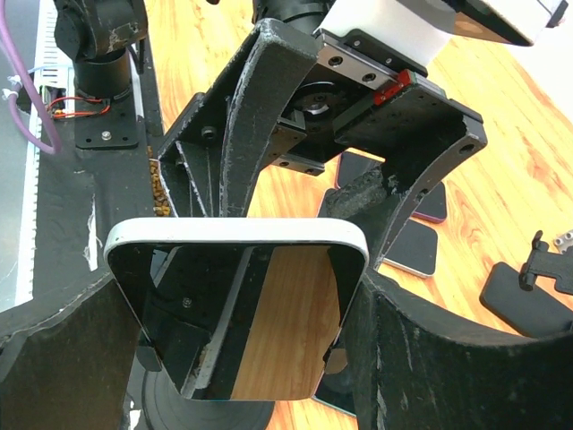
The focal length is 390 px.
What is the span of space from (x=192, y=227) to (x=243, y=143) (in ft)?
0.20

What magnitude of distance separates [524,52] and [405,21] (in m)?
0.80

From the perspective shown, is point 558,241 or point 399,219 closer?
point 399,219

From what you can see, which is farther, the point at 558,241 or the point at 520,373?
the point at 558,241

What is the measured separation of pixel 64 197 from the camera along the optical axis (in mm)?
381

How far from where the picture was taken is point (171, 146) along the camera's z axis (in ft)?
0.58

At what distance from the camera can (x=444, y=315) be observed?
0.08 metres

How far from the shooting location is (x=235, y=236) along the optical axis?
0.309 ft

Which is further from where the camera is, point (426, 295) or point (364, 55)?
point (426, 295)

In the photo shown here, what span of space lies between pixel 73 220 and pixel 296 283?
13.47 inches

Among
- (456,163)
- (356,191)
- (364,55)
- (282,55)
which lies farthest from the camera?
(356,191)

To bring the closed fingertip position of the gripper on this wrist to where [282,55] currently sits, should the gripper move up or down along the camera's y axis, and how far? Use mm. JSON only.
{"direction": "up", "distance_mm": 69}

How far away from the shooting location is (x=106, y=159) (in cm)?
42.0

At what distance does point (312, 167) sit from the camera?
0.24m

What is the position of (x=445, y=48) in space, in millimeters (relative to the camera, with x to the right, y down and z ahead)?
(302, -317, 752)

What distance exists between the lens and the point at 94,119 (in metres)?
0.44

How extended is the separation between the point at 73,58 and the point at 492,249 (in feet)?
1.77

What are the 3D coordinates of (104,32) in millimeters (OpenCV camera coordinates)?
(-181, -181, 364)

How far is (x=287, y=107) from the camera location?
18.1 centimetres

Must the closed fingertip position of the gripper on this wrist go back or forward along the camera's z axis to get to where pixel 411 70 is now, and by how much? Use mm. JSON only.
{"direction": "forward", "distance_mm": 21}

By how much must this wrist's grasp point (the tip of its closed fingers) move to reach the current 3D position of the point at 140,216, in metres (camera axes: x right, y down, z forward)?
(-0.138, -0.016, 0.247)

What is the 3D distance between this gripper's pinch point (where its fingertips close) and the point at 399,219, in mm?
103

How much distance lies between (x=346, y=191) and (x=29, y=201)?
32.4 cm

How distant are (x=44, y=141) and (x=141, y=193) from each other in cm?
12.4

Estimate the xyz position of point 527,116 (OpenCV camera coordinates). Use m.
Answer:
(0.416, -0.170, 0.693)

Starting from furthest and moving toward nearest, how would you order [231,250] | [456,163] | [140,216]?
1. [140,216]
2. [456,163]
3. [231,250]

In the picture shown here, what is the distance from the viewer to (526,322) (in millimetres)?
446
